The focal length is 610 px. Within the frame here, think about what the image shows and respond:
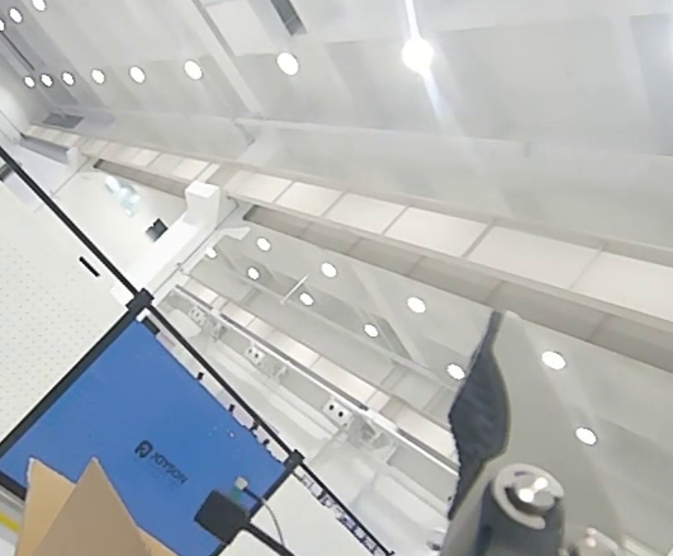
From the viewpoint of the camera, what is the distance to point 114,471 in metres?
2.811

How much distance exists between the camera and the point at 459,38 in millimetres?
8593

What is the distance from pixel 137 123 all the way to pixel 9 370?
11515mm

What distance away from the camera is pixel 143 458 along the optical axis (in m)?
2.890

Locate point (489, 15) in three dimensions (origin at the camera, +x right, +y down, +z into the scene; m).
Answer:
(1.849, -3.236, 8.113)

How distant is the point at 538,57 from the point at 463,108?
1.416m

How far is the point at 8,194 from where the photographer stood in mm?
2184

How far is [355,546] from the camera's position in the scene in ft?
13.224

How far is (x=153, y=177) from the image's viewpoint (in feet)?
38.793

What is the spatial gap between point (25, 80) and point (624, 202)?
1104.6 centimetres

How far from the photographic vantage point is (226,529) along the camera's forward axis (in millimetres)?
462

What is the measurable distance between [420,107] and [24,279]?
27.533ft

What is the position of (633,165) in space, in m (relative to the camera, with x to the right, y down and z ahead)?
(3.636, -1.406, 8.625)

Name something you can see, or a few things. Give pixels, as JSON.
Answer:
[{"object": "box", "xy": [100, 550]}]

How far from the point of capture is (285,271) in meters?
11.845
